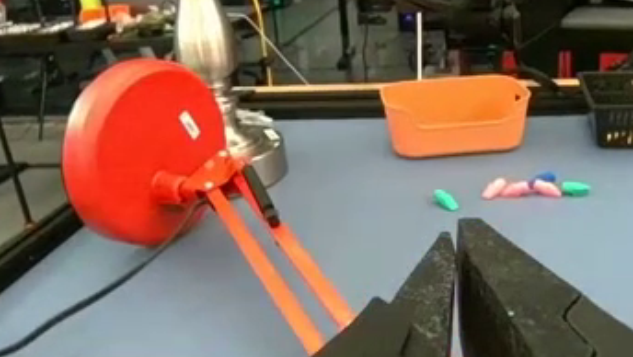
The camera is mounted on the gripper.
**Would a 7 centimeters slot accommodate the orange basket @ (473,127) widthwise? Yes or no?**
No.

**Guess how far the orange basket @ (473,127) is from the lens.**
617 millimeters.

